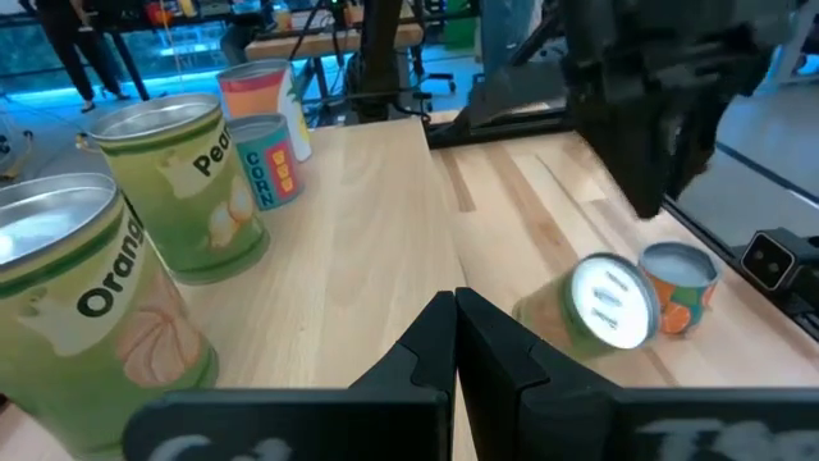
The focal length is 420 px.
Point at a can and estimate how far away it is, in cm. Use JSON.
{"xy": [163, 138], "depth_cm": 20.5}
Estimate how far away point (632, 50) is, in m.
0.206
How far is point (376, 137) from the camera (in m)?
0.422
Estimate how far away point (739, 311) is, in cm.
37.9
